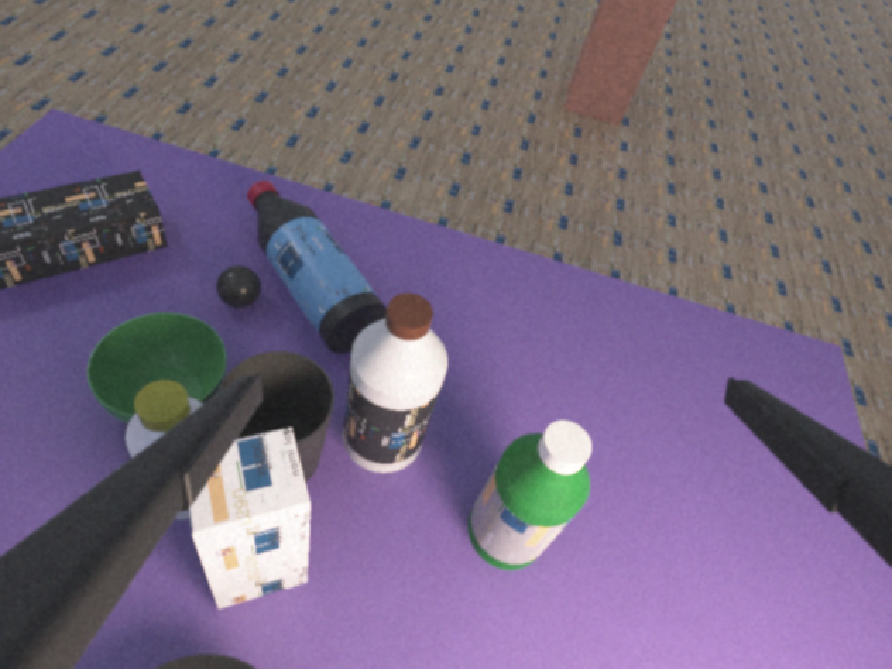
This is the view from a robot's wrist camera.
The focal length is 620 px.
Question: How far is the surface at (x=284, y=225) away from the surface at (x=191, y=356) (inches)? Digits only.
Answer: 5.7

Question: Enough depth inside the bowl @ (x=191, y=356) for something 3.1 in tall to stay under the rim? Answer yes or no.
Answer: No.

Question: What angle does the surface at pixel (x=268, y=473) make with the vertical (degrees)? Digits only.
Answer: 90

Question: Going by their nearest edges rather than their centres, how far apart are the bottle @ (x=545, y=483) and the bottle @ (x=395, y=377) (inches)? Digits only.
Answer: 2.4

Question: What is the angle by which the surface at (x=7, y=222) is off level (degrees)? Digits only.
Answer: 0

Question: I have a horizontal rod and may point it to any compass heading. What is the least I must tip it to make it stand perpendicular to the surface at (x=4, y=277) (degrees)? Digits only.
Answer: 0

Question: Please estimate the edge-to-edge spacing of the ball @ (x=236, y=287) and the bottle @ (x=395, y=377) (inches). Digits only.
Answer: 5.5

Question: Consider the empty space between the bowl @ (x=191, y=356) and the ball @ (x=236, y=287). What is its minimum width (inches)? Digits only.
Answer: 1.9

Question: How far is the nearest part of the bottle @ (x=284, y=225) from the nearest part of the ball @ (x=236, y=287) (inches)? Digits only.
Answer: 0.7

